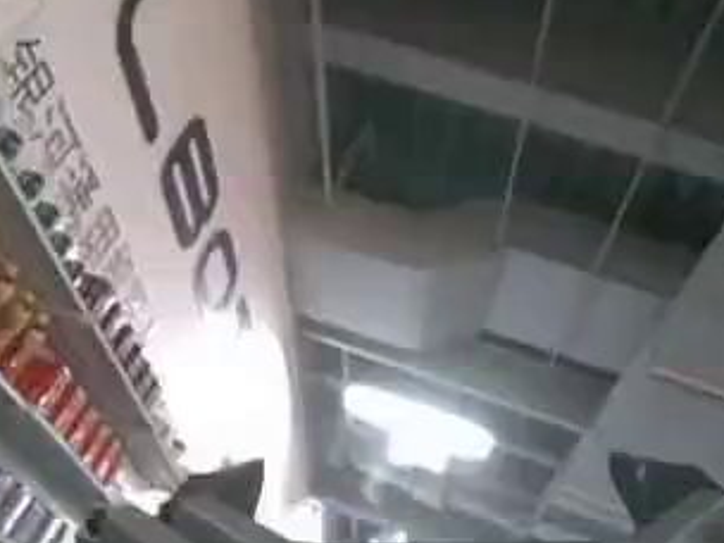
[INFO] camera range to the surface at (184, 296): 394.4 cm
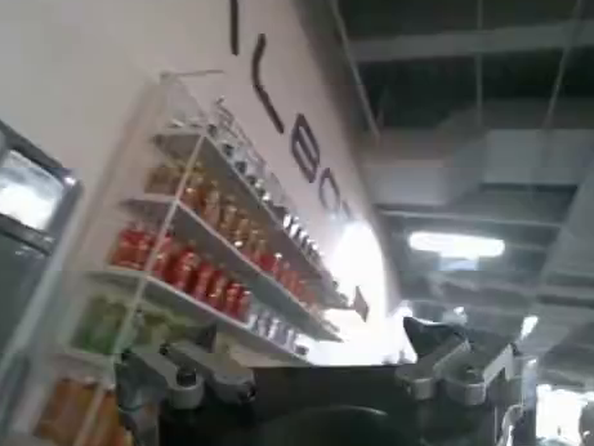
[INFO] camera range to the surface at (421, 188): 522.8 cm
